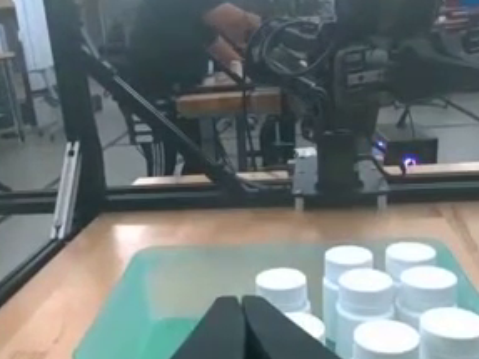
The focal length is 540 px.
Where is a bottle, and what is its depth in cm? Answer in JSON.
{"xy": [364, 301], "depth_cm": 35.7}
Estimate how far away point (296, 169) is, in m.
0.802
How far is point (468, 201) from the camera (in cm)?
70.5
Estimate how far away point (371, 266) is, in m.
0.404
